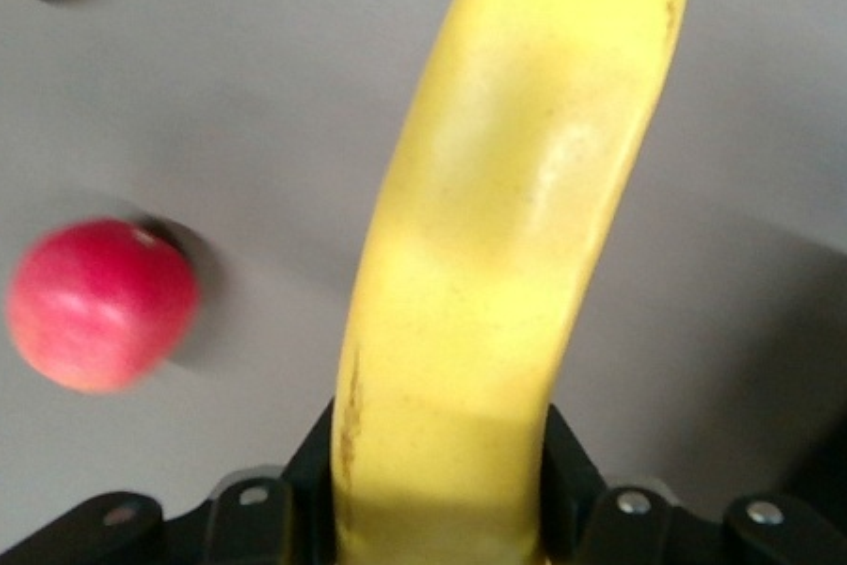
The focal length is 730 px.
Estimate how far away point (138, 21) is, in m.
0.346
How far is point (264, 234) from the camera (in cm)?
36.2
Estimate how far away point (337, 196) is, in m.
0.351
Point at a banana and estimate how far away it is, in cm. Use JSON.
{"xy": [543, 81], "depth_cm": 10.1}
